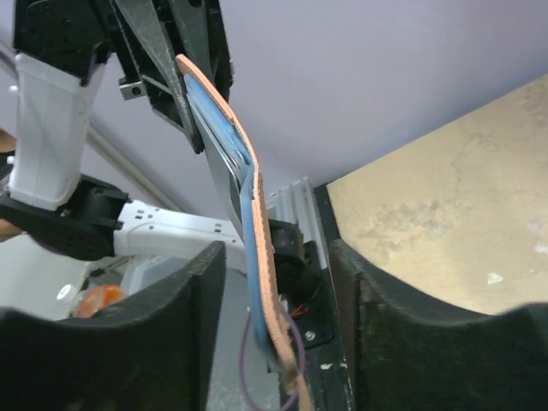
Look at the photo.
What's the camera depth reading for pixel column 342, row 97? Report lengths in cm. Answer: 65.6
What's the camera depth reading for pixel column 371, row 361? Report lengths in cm. Answer: 7.6
What's the camera depth reading for pixel column 248, row 205? Report lengths in cm. Answer: 12.0
What's the camera depth reading for pixel column 47, row 147? Report lengths in cm. Answer: 33.7
What's the camera depth reading for pixel column 24, row 270? Report lengths in cm. Answer: 236.3
What's the camera depth reading for pixel column 229, row 343? Report lengths in cm. Answer: 59.2
